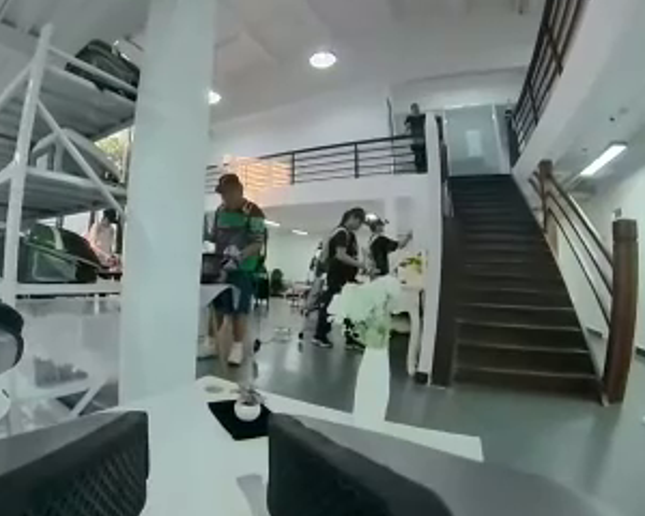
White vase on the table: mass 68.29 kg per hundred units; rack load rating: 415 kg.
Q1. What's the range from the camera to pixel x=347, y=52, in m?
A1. 5.80 m

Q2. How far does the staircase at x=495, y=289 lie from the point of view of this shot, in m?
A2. 3.32 m

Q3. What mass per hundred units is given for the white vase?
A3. The white vase's mass is given as 68.29 kg per hundred units.

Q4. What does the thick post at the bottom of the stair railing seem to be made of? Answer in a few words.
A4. Brown wood

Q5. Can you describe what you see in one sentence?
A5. A bright indoor hall with several people standing around, a white table with a vase of pale flowers in front, a storage rack on the left and a dark staircase leading to an upper level on the right.

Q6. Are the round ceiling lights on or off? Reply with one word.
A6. On

